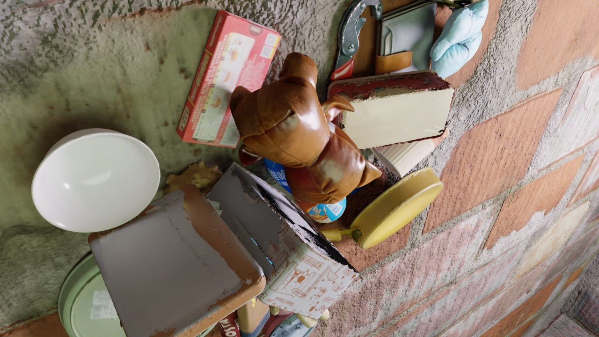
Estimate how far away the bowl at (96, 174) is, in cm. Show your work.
Opposite edges: (32, 181), (159, 181)
True size ≈ 13.2 cm
Size in the image = 159 − 32 = 127 px
Focal length ≈ 430 px
Depth = focal length × true size / size in the image = 430 × 13.2 / 127 = 44.7 cm
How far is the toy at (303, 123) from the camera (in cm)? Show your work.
Opposite edges: (289, 53), (371, 182)
True size ≈ 18.1 cm
Size in the image = √((371 − 289)² + (182 − 53)²) = 153 px
Depth = focal length × true size / size in the image = 430 × 18.1 / 153 = 50.9 cm
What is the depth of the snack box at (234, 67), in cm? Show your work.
Opposite edges: (250, 20), (202, 144)
True size ≈ 15.5 cm
Size in the image = √((250 − 202)² + (144 − 20)²) = 133 px
Depth = focal length × true size / size in the image = 430 × 15.5 / 133 = 50.1 cm
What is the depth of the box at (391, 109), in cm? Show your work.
Opposite edges: (337, 117), (453, 100)
True size ≈ 16.2 cm
Size in the image = √((453 − 337)² + (117 − 100)²) = 117 px
Depth = focal length × true size / size in the image = 430 × 16.2 / 117 = 59.5 cm
